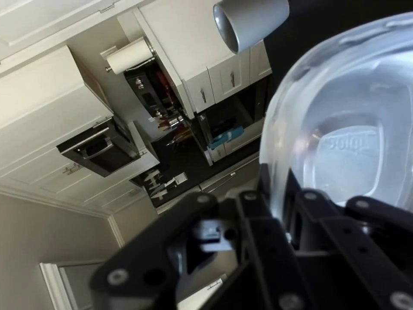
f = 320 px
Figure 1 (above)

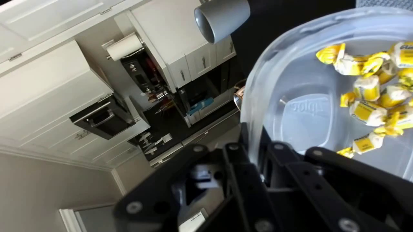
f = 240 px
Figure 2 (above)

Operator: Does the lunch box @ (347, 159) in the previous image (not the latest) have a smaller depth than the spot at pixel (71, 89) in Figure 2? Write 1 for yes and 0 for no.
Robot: 1
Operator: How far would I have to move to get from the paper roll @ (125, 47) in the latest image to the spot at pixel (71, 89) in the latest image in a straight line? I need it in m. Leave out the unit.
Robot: 0.55
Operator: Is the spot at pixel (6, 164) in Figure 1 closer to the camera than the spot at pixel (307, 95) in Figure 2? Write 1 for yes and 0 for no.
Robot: 0
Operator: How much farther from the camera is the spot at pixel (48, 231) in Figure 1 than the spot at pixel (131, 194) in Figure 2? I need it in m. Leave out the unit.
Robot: 2.02
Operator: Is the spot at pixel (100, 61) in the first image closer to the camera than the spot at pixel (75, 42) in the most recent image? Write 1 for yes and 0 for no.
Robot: 0
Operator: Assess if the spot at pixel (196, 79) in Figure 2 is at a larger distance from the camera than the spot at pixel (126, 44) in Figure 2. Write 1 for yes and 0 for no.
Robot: 1
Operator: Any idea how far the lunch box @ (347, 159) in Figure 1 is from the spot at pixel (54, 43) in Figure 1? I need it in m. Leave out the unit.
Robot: 1.78
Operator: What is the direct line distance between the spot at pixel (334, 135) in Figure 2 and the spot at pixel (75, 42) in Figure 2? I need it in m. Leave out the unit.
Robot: 1.83
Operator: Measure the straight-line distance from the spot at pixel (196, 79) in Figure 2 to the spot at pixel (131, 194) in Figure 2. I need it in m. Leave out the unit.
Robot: 2.23
